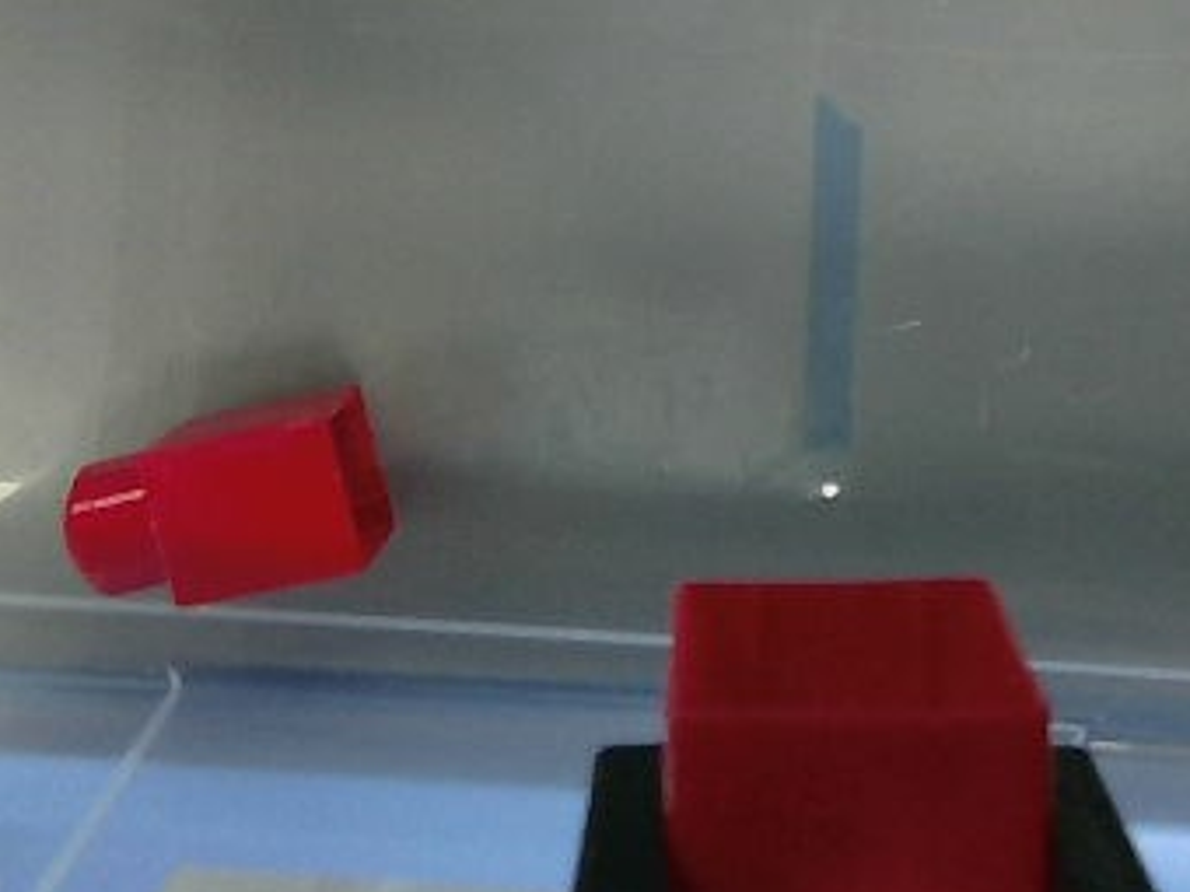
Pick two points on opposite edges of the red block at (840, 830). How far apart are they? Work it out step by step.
Actual span ≈ 3.2 cm
Opposite edges: (666, 830), (1048, 830)
Apparent span = 1048 − 666 = 382 px
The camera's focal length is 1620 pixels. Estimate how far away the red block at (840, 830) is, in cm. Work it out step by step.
Distance from the camera = focal length × actual span / apparent span = 1620 × 3.2 / 382 = 13.6 cm
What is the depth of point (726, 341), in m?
0.338
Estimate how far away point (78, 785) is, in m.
0.313
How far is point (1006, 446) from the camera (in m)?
0.341
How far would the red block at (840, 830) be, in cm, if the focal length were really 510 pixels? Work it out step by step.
Distance from the camera = focal length × actual span / apparent span = 510 × 3.2 / 382 = 4.3 cm
